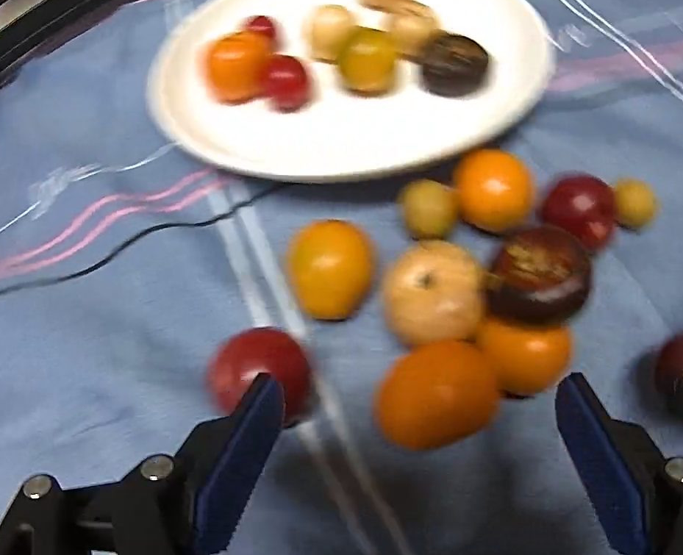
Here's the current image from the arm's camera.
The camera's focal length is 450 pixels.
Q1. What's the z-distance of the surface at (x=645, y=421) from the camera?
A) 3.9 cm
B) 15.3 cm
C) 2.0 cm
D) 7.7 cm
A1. B) 15.3 cm

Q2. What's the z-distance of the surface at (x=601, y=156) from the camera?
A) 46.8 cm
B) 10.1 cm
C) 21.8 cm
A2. C) 21.8 cm

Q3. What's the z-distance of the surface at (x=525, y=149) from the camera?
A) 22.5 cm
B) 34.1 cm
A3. A) 22.5 cm

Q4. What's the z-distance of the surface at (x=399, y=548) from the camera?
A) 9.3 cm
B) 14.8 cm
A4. B) 14.8 cm

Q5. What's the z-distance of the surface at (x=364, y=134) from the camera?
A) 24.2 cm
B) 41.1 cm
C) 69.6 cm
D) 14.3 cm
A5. A) 24.2 cm

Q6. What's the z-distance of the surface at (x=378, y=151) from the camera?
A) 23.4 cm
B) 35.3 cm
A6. A) 23.4 cm

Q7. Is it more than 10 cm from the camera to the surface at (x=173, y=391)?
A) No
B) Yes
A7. B) Yes

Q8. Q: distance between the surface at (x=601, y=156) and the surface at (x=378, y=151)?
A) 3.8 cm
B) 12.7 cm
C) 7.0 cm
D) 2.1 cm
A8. B) 12.7 cm

